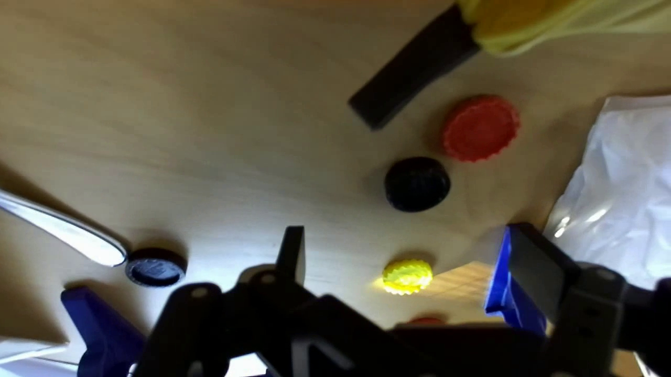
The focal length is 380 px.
Operator: Of the yellow chip at (408, 276) and the red-orange chip at (480, 128), which sits deeper in the scene?
Robot: The yellow chip.
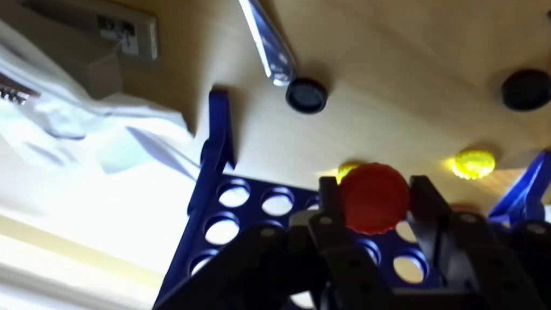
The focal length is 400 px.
Operator: Of the spoon at (268, 37) and the spot at (83, 240), which sits deeper in the scene?
Robot: The spot at (83, 240).
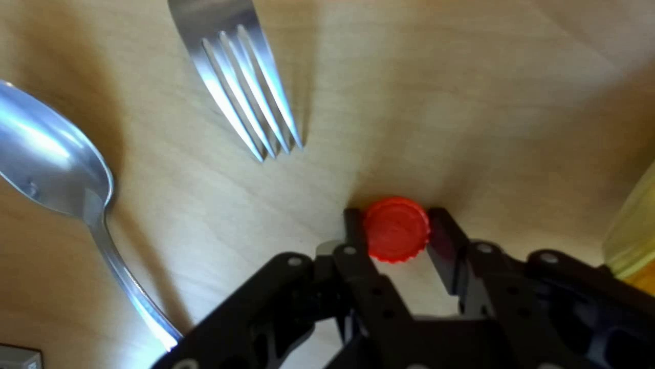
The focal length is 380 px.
Operator: Of the silver metal spoon at (53, 159) and the spot at (102, 346), which sits deeper in the scene?
Robot: The spot at (102, 346).
